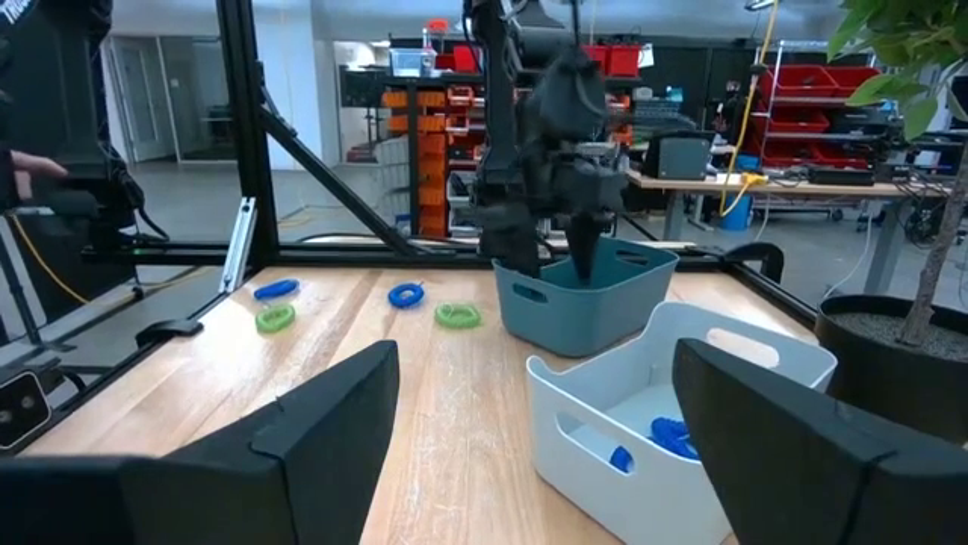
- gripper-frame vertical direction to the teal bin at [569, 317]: Down
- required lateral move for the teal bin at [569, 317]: Right
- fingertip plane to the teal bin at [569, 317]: 33 centimeters
